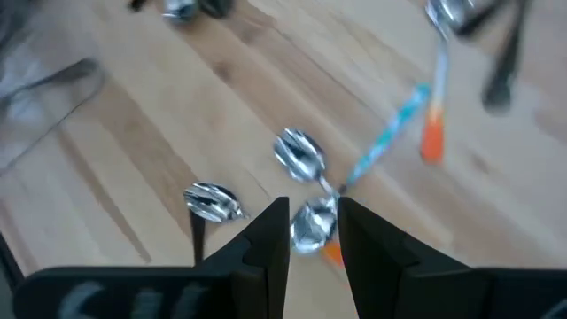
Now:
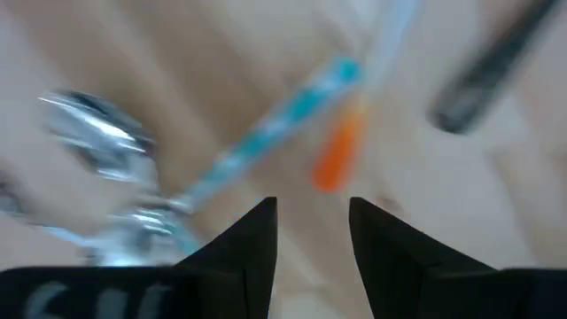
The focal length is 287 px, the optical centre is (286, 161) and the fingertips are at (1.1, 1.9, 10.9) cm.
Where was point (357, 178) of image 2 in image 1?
[451, 151]
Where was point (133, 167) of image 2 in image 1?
[314, 169]
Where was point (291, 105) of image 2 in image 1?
[398, 115]
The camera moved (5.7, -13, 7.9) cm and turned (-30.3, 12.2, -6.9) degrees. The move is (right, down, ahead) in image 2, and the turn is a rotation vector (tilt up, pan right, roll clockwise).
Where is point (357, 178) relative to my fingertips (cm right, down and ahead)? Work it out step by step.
In image 1: (451, 151)
Lens distortion: small
Without the rotation = (451, 151) rotated by (30.3, -12.2, 6.9) degrees = (404, 9)
Shift in y = 9 - 178 = -169 px
Pixels from centre = 9 - 161 = -152 px
Depth = (focal length * move down - pixels from centre * move ahead) / shift = (287 * (-13) - (-152) * 7.9) / (-169) = (-3731 - (-1200.8)) / (-169) = -2530.2 / (-169) = 15.0 cm
Right of the camera = (x - centre x) * depth / focal length = (357 - 286) * 15.0 / 287 = 3.7 cm
Down from the camera = (y - centre y) * depth / focal length = (178 - 161) * 15.0 / 287 = 0.9 cm
From the fingertips = (right, down, depth) - fingertips = (3.7, 0.9, 15.0) - (1.1, 1.9, 10.9) = (2.6, -1.0, 4.1) cm
If I closed now, would that point be between the fingertips? no
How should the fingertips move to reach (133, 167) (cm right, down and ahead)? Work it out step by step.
In image 1: (314, 169)
Lens distortion: small
Without the rotation = (314, 169) rotated by (30.3, -12.2, 6.9) degrees = (260, 3)
Shift in y = 3 - 167 = -164 px
Pixels from centre = 3 - 161 = -158 px
Depth = (focal length * move down - pixels from centre * move ahead) / shift = (287 * (-13) - (-158) * 7.9) / (-164) = (-3731 - (-1248.2)) / (-164) = -2482.8 / (-164) = 15.1 cm
Right of the camera = (x - centre x) * depth / focal length = (133 - 286) * 15.1 / 287 = -8.0 cm
Down from the camera = (y - centre y) * depth / focal length = (167 - 161) * 15.1 / 287 = 0.3 cm
From the fingertips = (right, down, depth) - fingertips = (-8.0, 0.3, 15.1) - (1.1, 1.9, 10.9) = (-9.1, -1.6, 4.2) cm
If I closed now, would that point be between the fingertips? no
